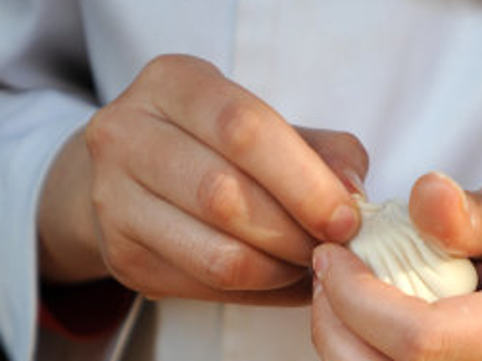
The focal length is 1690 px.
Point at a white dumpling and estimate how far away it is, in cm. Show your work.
Location: (409, 254)
Edges: (361, 221), (473, 290)
Size in the image = √((473 − 361)² + (290 − 221)²) = 132 px
Real size ≈ 4.4 cm
Depth = focal length × real size ÷ size in the image = 1690 × 4.4 ÷ 132 = 56.3 cm
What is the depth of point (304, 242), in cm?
58.7
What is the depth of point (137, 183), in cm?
59.9
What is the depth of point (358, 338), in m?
0.552
